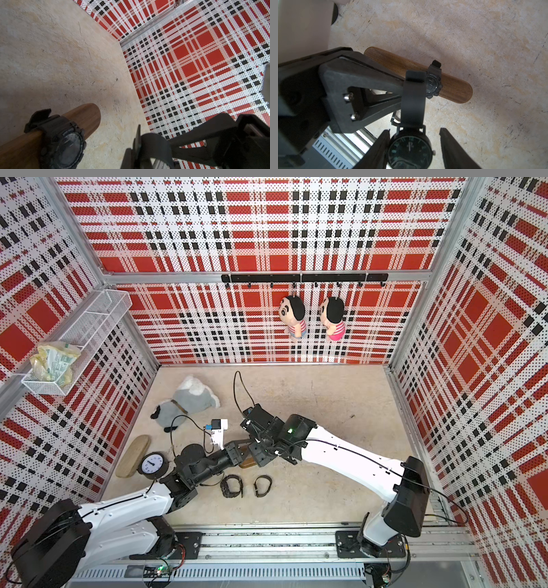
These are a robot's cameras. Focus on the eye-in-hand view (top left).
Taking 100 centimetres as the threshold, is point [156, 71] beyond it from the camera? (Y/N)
N
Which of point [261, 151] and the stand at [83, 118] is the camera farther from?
the stand at [83, 118]
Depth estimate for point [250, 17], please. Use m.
0.612 metres
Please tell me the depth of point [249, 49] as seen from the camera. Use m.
0.594 metres
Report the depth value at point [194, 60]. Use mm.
686 millimetres
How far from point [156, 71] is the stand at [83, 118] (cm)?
64.4 centimetres
